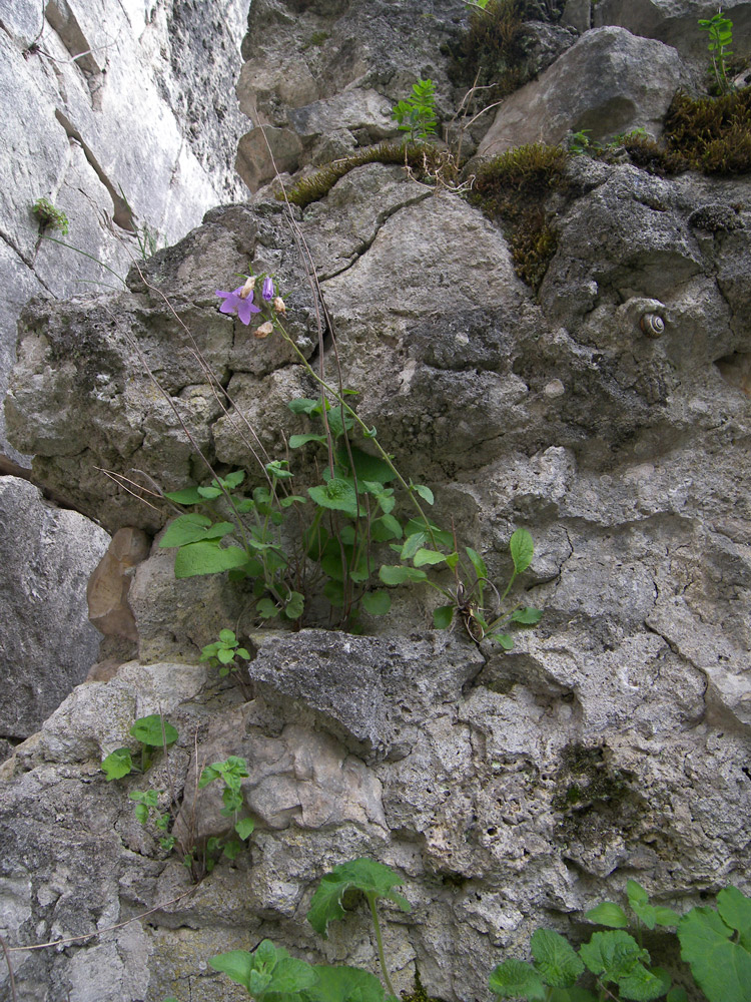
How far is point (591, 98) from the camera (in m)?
0.627
